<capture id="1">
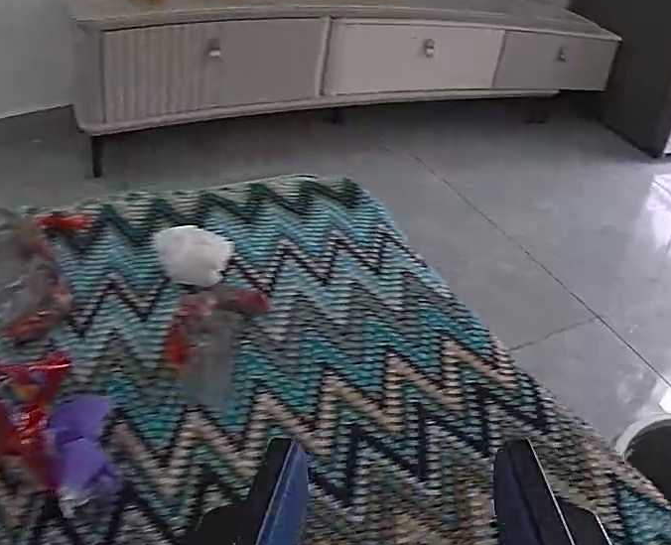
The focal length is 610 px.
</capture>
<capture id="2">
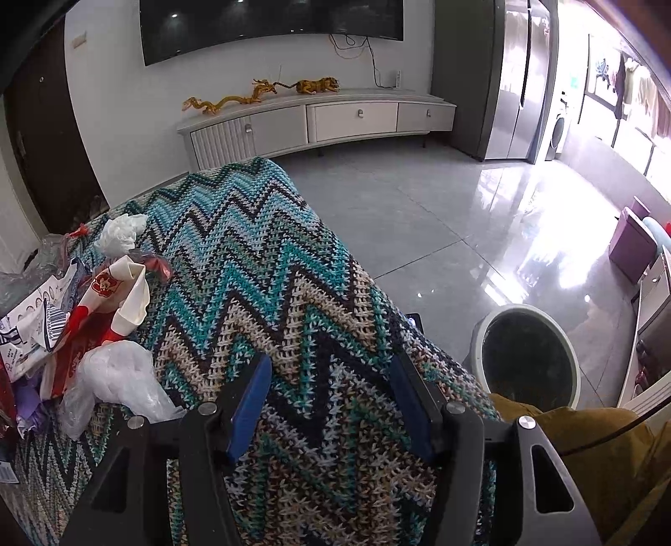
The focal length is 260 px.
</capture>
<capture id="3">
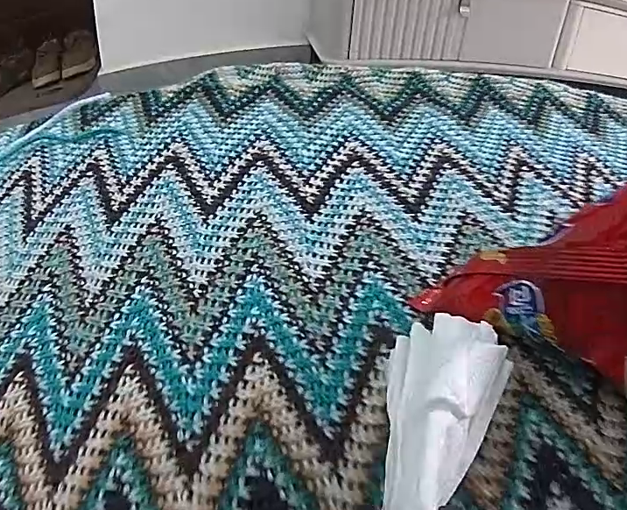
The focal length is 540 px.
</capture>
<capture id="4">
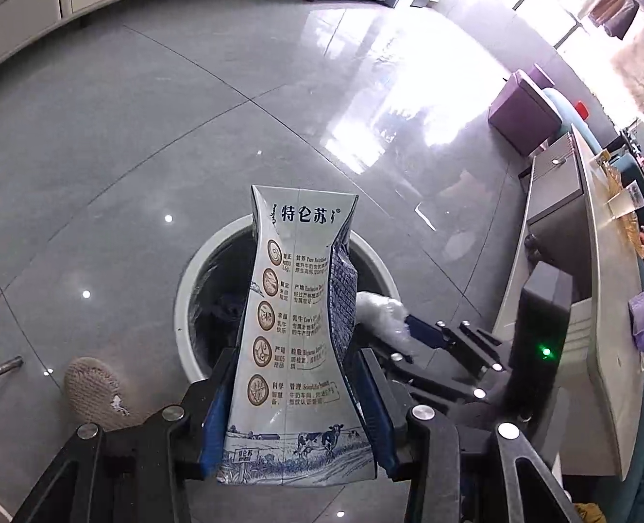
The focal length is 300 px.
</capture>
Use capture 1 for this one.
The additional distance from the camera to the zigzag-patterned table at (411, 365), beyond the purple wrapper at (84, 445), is 0.113 metres.
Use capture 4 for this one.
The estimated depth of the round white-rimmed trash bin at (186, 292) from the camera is 0.261 metres.
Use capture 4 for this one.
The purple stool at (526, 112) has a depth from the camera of 1.105 metres.
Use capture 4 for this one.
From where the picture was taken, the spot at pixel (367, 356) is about 0.108 metres away.
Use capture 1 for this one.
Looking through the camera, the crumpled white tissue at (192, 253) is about 0.405 metres away.
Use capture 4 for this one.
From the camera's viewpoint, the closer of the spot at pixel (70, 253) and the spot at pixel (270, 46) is the spot at pixel (70, 253).
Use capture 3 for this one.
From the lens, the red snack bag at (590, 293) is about 0.138 metres away.
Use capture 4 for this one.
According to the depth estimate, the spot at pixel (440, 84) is 1.238 metres from the camera.
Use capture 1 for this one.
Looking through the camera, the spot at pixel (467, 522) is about 0.290 metres away.
